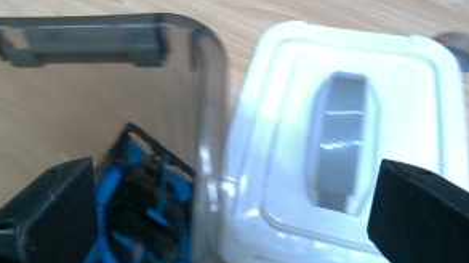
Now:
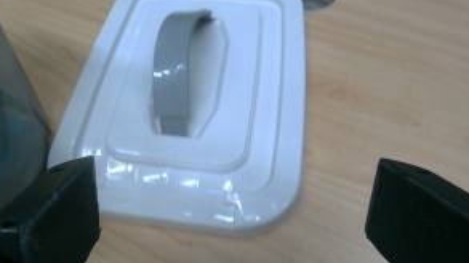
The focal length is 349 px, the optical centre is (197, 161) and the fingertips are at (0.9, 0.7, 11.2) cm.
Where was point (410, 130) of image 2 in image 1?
out of view
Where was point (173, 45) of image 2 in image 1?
[342, 113]
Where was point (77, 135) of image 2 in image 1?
[234, 197]
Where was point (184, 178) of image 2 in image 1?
[345, 257]
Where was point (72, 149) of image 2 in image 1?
[231, 211]
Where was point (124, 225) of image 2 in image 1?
out of view
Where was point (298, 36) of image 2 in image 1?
[457, 104]
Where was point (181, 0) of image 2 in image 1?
[326, 53]
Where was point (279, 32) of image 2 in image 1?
[434, 99]
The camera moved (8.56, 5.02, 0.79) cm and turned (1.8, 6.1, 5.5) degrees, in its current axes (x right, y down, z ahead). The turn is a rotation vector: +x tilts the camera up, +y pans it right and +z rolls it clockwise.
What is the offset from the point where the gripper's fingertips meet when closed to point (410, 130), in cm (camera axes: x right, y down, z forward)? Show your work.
Same point in image 1: out of view, so can't triangulate
Estimated depth ≈ 24.4 cm
Right of the camera = (x - centre x) · depth / focal length = (410 - 197) · 24.4 / 349 = 14.9 cm
Down from the camera = (y - centre y) · depth / focal length = (130 - 161) · 24.4 / 349 = -2.2 cm
From the fingertips = (right, down, depth) - fingertips = (14.9, -2.2, 24.4) - (0.9, 0.7, 11.2) = (14.0, -2.9, 13.2) cm
Between the fingers? no
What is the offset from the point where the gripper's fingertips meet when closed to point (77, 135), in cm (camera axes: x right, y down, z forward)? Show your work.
Same point in image 1: (234, 197)
Lens distortion: small
Without the rotation = (234, 197) rotated by (-1.8, -6.1, -5.5) degrees = (201, 206)
Shift in x = 201 - 77 = 124 px
Pixels from centre = 201 - 197 = 4 px
Depth = (focal length · move right - pixels from centre · move ahead) / shift = (349 · 8.56 - 4 · 0.79) / 124 = (2987.44 - 3.16) / 124 = 2984.28 / 124 = 24.1 cm
Right of the camera = (x - centre x) · depth / focal length = (77 - 197) · 24.1 / 349 = -8.3 cm
Down from the camera = (y - centre y) · depth / focal length = (135 - 161) · 24.1 / 349 = -1.8 cm
From the fingertips = (right, down, depth) - fingertips = (-8.3, -1.8, 24.1) - (0.9, 0.7, 11.2) = (-9.2, -2.5, 12.9) cm
Between the fingers? no
